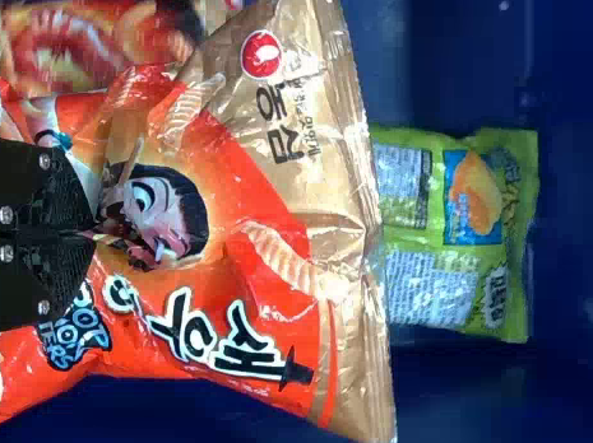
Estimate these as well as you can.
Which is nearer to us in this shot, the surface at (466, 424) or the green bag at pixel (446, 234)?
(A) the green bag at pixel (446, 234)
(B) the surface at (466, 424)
B
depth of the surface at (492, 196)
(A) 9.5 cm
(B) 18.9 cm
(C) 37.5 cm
C
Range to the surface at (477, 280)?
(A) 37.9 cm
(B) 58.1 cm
A
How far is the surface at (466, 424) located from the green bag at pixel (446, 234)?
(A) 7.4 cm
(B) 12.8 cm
B
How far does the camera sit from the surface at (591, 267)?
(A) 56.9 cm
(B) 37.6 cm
B
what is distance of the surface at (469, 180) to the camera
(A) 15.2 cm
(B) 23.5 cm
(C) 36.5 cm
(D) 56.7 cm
C
